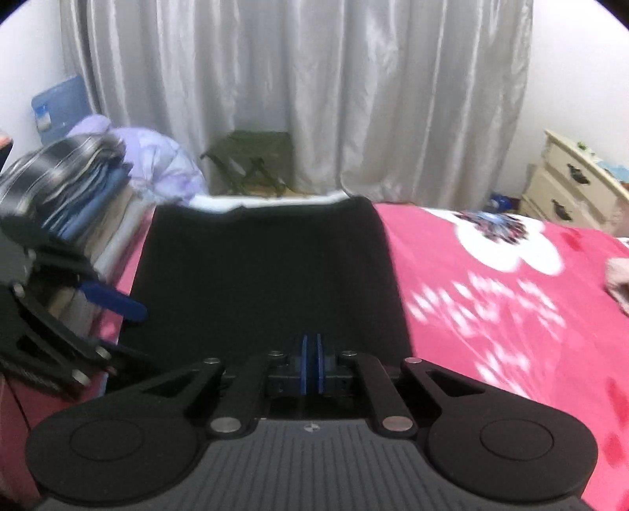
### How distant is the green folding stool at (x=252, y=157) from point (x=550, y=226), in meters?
Estimated: 1.086 m.

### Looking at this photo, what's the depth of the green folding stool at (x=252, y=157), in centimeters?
Around 115.0 cm.

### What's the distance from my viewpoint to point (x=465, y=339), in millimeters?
It's roughly 241 mm from the lens.

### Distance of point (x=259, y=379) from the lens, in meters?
It's 0.073 m away.

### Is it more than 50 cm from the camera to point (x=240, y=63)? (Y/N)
Y.

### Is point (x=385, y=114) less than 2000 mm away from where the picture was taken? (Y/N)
Y.

